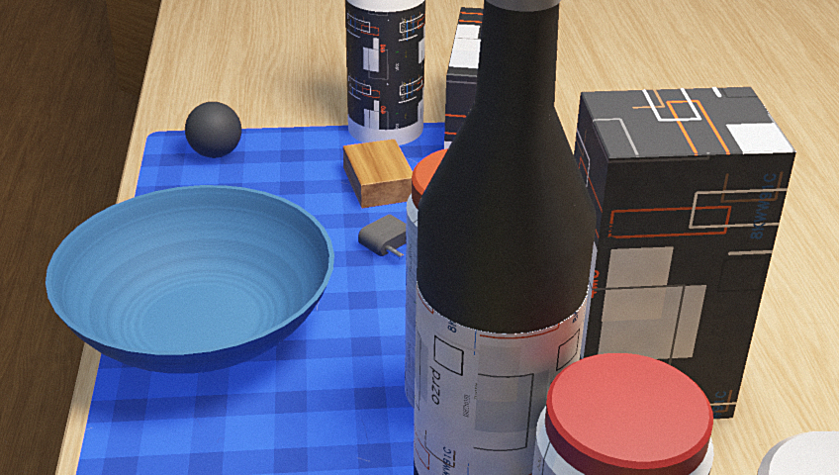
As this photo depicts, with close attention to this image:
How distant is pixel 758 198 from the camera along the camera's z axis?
0.562 metres

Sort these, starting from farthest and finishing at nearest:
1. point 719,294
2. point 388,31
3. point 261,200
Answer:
point 388,31 > point 261,200 > point 719,294

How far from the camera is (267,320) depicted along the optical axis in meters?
0.708

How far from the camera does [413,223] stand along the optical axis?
575 mm

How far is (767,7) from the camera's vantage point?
1121 millimetres

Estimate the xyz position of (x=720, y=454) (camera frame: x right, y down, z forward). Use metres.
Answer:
(0.166, 0.119, 0.627)

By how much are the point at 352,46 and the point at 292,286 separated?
22.3 centimetres

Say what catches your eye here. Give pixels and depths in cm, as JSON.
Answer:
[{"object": "bowl", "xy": [191, 277], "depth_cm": 74.3}, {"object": "box", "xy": [681, 227], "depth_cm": 56.8}]

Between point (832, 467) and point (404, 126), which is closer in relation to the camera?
point (832, 467)

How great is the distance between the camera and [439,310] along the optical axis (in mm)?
484

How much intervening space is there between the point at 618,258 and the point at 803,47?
0.568 meters

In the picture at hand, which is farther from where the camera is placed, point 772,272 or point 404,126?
point 404,126

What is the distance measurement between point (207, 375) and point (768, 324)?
0.349m

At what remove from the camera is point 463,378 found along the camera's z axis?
49.5cm

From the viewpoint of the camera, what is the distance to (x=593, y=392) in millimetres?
477

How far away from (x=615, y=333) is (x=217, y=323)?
0.251 m

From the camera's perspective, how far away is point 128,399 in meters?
0.656

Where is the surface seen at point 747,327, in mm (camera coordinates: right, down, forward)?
(175, 48, 611)
